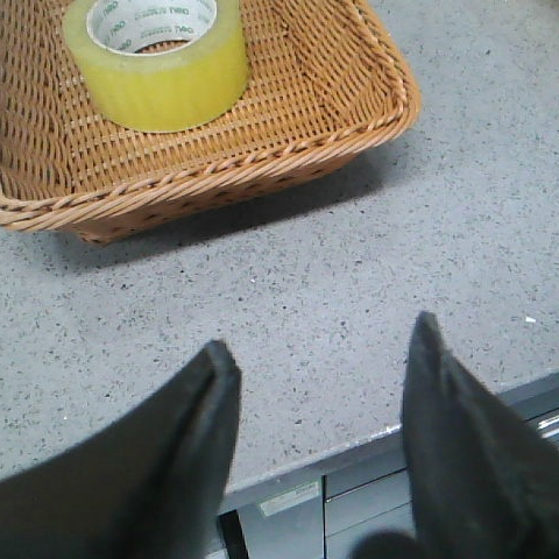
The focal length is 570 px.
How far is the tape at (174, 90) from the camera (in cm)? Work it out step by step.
Real size ≈ 10.6 cm
Edges: (78, 65), (248, 65)
Size in pixels = 248 - 78 = 170 px
Depth = focal length * real size / size in pixels = 570 * 10.6 / 170 = 35.5 cm
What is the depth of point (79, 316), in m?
0.32
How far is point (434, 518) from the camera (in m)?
0.10
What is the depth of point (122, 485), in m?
0.07
